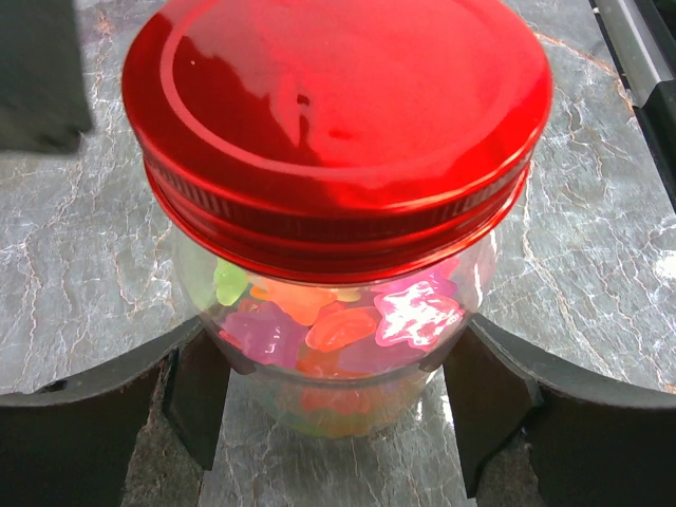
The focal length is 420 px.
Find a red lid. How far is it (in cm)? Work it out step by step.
Location: (330, 142)
Edge pixels: (139, 141), (536, 141)
Size in pixels = 536 − 139 = 397 px
Real size ≈ 5.0 cm
Distance = focal length × real size ÷ size in pixels = 420 × 5.0 ÷ 397 = 5.3 cm
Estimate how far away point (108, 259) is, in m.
0.204
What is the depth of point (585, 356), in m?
0.166
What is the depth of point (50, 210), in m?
0.223
